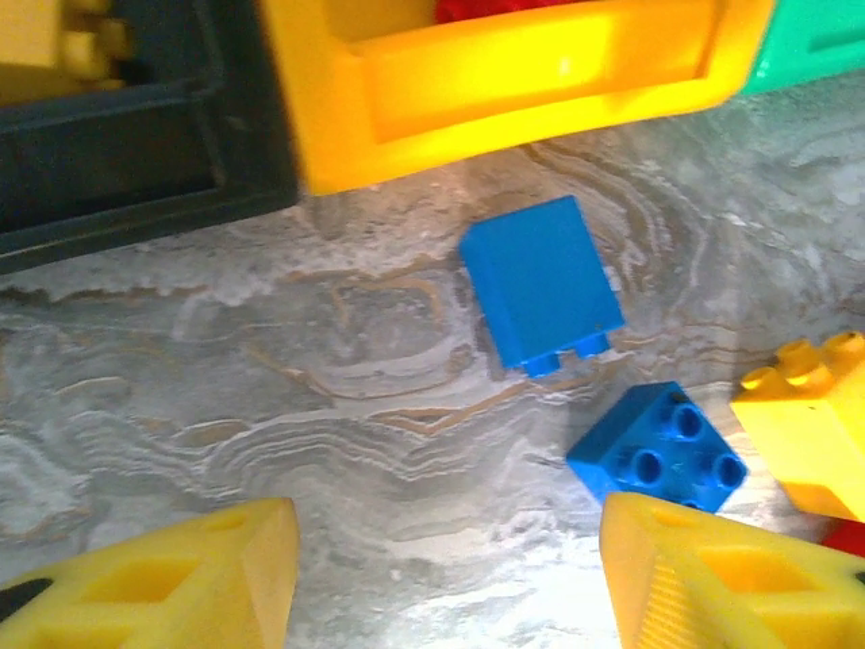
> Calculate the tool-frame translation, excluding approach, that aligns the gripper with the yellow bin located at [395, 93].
Aligning the claw with the yellow bin located at [395, 93] in the gripper's own frame takes 1.1 cm left and 6.8 cm up.
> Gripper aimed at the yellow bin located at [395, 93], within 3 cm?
No.
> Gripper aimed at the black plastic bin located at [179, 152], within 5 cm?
No.
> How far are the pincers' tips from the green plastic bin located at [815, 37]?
About 15.5 cm from the green plastic bin located at [815, 37].
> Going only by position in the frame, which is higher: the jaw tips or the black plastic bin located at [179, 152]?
The black plastic bin located at [179, 152] is higher in the frame.
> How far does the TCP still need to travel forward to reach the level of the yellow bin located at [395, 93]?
4.7 cm in the pointing direction.
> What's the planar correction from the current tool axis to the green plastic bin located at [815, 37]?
The alignment correction needed for the green plastic bin located at [815, 37] in the tool frame is 9.7 cm right and 8.1 cm up.
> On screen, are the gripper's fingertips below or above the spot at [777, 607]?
In the image, the gripper's fingertips are above the spot at [777, 607].
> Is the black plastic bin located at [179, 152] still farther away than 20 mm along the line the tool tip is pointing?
Yes.
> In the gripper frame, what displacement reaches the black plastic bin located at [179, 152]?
The TCP reaches the black plastic bin located at [179, 152] after a tool-frame translation of 5.1 cm left, 5.8 cm up and 3.4 cm forward.
